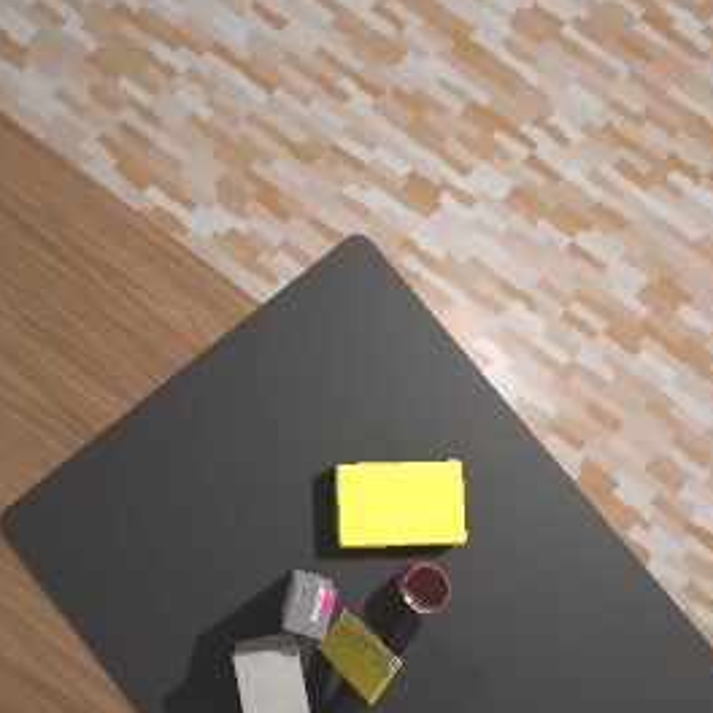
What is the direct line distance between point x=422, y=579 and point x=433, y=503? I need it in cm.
7

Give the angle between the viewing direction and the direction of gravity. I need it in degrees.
9

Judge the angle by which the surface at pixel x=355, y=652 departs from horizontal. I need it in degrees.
58

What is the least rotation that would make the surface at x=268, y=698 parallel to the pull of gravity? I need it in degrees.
90

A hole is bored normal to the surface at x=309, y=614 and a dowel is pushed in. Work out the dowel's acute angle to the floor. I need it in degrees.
90

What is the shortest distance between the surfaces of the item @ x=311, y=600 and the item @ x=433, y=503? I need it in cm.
3

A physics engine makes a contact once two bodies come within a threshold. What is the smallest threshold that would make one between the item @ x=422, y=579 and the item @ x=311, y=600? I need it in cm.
6

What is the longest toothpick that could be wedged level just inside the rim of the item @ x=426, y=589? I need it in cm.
4

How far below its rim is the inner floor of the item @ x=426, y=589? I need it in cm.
3

